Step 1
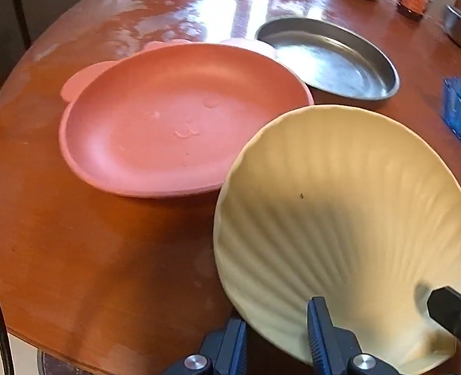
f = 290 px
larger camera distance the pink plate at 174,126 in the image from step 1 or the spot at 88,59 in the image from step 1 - the spot at 88,59 in the image from step 1
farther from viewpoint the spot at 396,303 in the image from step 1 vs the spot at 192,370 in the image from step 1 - the spot at 396,303 in the image from step 1
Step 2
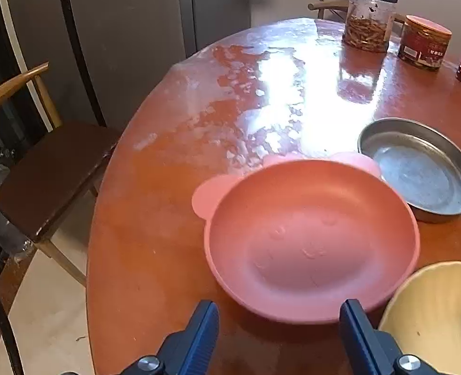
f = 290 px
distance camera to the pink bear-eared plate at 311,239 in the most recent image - 21.4 centimeters
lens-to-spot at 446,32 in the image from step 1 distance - 44.4 centimeters
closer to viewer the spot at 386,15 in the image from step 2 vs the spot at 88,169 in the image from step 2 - the spot at 386,15 in the image from step 2
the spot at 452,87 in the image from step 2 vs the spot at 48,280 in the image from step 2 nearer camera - the spot at 452,87 in the image from step 2
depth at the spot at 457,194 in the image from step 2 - 23.4 centimeters
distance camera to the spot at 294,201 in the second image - 24.1 centimeters
